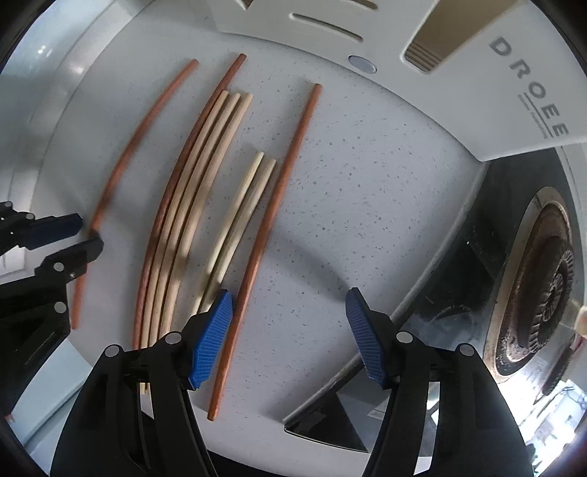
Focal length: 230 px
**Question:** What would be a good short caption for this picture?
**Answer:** Robot gripper over wooden sticks

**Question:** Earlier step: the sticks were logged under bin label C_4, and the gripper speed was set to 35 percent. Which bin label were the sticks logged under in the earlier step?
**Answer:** The sticks were logged under bin label C_4.

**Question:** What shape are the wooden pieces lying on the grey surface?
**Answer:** They are long, thin and straight, like slender rods.

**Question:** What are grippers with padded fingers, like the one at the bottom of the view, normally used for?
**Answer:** Grasping and moving objects

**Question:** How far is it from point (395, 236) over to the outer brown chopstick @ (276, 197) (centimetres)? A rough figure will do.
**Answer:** 6 cm or so.

